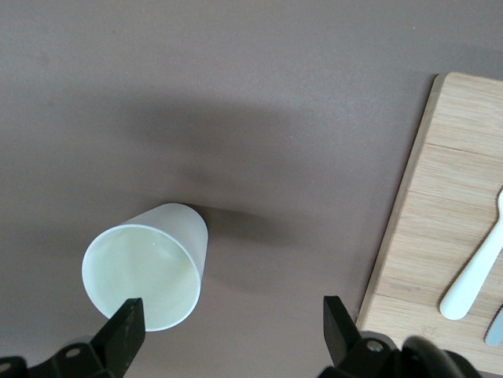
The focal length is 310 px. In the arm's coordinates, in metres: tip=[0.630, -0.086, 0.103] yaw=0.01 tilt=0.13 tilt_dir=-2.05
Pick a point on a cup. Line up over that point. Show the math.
Cup: at (149, 257)
Going straight down, the gripper lands at: (246, 231)
Offset right in the image ≈ -0.081 m
Offset up in the image ≈ -0.018 m
Image right, in the arm's axes = (cos(yaw), sin(yaw)) = (cos(0.01), sin(0.01)) = (1.000, 0.010)
Image up, in the arm's axes = (-sin(yaw), cos(yaw)) = (-0.010, 1.000)
Move = offset right * image right + offset up * image up = -0.081 * (1.000, 0.010) + (-0.018) * (-0.010, 1.000) = (-0.081, -0.019) m
Goal = tip + move = (0.630, -0.086) + (-0.081, -0.019) = (0.549, -0.105) m
Length of the move = sqrt((-0.081)^2 + (-0.019)^2) = 0.083 m
Lined up before moving (within 0.02 m)? 0.083 >= 0.02, so no
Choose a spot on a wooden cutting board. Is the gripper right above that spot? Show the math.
Wooden cutting board: at (444, 214)
Going straight down, the gripper lands at: (246, 231)
Offset right in the image ≈ 0.157 m
Offset up in the image ≈ 0.021 m
Image right, in the arm's axes = (cos(yaw), sin(yaw)) = (cos(0.01), sin(0.01)) = (1.000, 0.010)
Image up, in the arm's axes = (-sin(yaw), cos(yaw)) = (-0.010, 1.000)
Move = offset right * image right + offset up * image up = 0.157 * (1.000, 0.010) + 0.021 * (-0.010, 1.000) = (0.157, 0.023) m
Goal = tip + move = (0.630, -0.086) + (0.157, 0.023) = (0.787, -0.063) m
Length of the move = sqrt(0.157^2 + 0.023^2) = 0.159 m
Lined up (within 0.02 m)? 0.159 >= 0.02, so no
